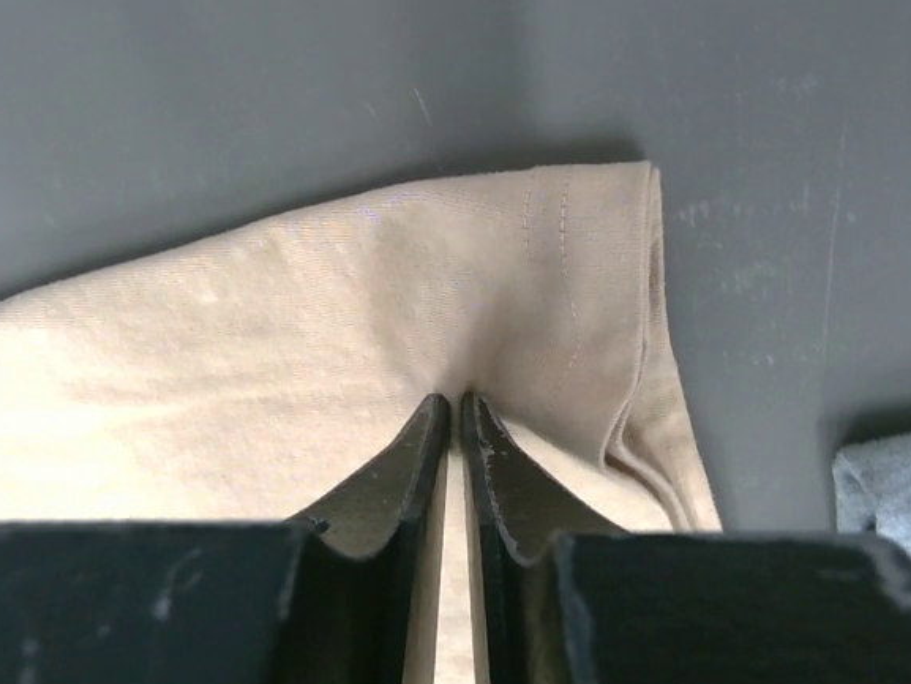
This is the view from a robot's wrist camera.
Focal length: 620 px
<question>In a straight line, how far is the grey cloth at (907, 488) from the fingertips in mm? Answer in JSON.</question>
<answer>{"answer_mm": 100}</answer>
<question>Check whether the tan cloth at (215, 378) lies right of the TCP. Answer in JSON.</question>
<answer>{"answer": false}</answer>
<question>What advance is still needed to bring the fingertips level with the tan cloth at (215, 378) in mm? Answer in JSON.</question>
<answer>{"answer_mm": 8}</answer>
